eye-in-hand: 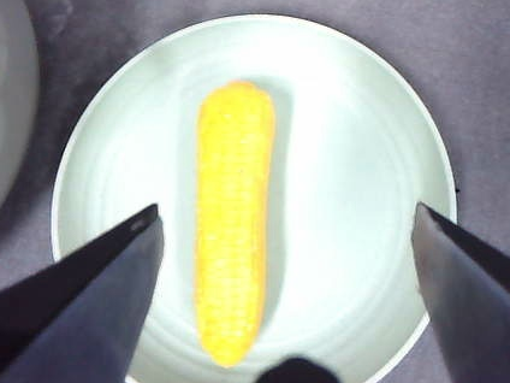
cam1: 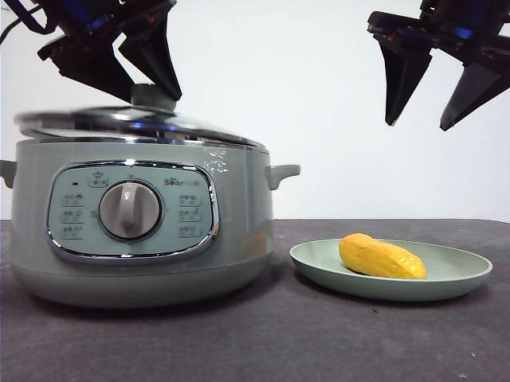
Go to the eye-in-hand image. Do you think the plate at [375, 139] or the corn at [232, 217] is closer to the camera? The corn.
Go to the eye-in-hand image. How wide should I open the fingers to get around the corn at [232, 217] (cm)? About 3.4 centimetres.
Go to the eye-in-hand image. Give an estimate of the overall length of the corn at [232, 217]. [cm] About 13.5 centimetres.
